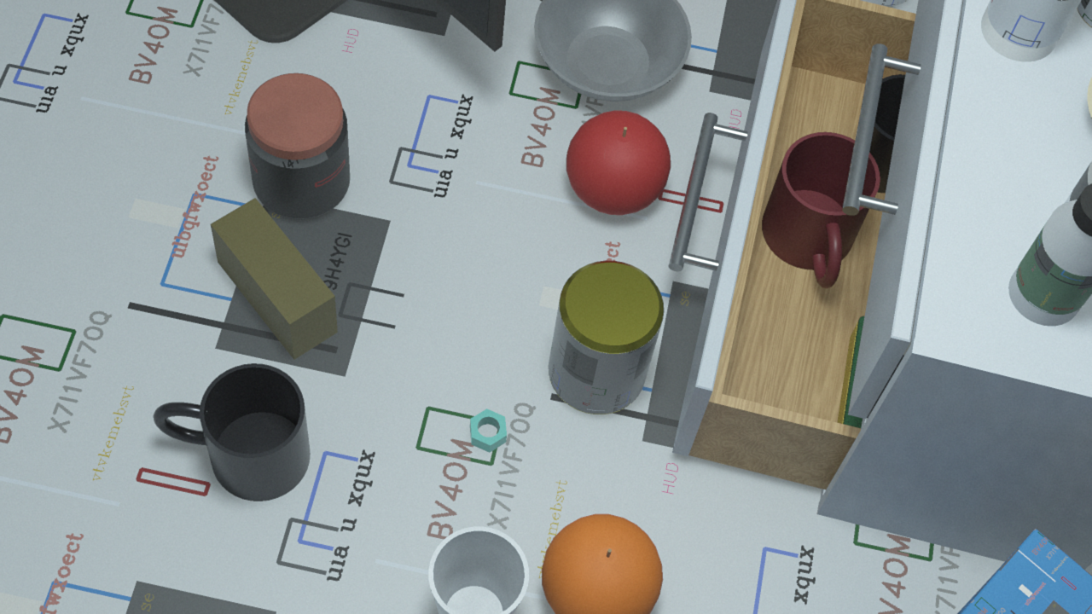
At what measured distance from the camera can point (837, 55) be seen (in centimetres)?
138.6

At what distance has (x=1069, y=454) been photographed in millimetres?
1066

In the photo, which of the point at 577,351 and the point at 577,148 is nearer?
the point at 577,351

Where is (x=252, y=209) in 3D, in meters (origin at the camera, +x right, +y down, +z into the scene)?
(-0.218, -0.073, 1.256)

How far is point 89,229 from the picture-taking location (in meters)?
1.30

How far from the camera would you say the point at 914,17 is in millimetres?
1330

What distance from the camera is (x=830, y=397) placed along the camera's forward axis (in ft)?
4.16

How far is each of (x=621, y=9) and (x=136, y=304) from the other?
1.550ft

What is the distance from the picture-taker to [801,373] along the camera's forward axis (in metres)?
1.27

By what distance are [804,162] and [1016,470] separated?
321 mm

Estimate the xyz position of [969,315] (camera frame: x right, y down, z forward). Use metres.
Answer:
(0.256, 0.005, 1.020)

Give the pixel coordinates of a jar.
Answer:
[298, 146]

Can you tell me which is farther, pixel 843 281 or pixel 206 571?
pixel 843 281

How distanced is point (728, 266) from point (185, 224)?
42.9cm

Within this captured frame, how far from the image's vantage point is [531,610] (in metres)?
1.19

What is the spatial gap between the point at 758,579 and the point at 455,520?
221 millimetres

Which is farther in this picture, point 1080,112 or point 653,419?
point 653,419

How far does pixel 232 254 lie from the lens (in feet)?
4.07

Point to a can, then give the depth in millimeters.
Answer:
(604, 336), 1168 millimeters
